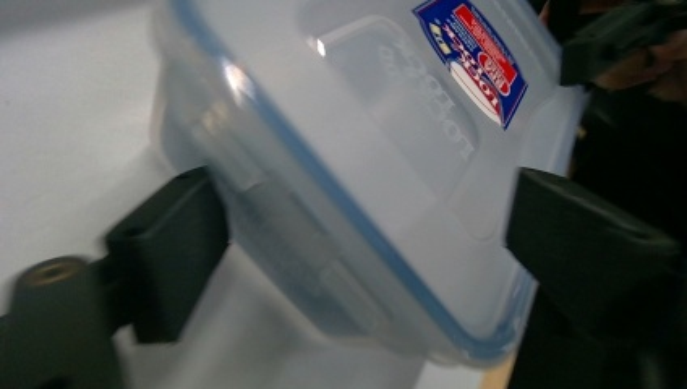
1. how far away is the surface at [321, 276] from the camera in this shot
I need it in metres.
0.092 m.
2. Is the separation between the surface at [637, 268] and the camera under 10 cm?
Yes.
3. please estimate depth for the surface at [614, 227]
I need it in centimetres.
It's roughly 6.7 cm from the lens.
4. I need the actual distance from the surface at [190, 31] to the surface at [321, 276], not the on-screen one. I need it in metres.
Straight line: 0.064 m.
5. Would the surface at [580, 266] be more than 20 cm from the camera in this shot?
No.
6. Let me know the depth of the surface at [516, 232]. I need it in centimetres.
About 9.3 cm.
